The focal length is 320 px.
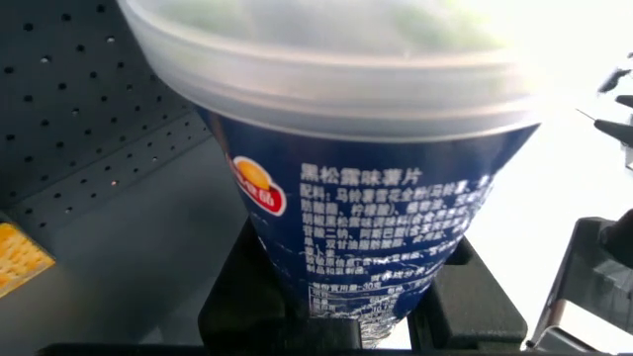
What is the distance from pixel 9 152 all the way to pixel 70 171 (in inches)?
2.05

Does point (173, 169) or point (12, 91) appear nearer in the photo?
point (12, 91)

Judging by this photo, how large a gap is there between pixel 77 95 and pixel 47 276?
167 millimetres

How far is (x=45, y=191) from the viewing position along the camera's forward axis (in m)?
0.288

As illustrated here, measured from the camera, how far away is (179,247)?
33.1cm

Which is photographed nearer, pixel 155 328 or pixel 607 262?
pixel 155 328

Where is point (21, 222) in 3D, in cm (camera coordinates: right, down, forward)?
(-26.6, 3.7, 28.7)

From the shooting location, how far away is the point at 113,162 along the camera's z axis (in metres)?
0.328

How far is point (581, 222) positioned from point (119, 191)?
68.3 centimetres

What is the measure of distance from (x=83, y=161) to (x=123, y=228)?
7.6cm

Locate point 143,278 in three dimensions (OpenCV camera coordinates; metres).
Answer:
(-0.166, 0.092, 0.307)

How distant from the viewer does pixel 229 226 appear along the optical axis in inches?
14.00

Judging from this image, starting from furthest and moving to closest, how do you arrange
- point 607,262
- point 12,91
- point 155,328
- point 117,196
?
point 607,262
point 117,196
point 155,328
point 12,91

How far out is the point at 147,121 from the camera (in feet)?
1.092

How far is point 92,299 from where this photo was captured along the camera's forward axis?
28.7cm

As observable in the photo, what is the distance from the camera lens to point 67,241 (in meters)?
0.313

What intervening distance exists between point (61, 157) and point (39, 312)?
0.134 meters

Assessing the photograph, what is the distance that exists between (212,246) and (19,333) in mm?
164

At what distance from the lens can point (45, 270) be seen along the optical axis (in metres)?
0.294

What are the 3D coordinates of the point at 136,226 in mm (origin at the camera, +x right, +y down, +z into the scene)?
(-188, 47, 335)

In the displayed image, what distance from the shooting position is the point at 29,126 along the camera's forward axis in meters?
0.248

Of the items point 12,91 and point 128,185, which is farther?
point 128,185

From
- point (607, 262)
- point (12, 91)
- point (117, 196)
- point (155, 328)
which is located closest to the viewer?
point (12, 91)
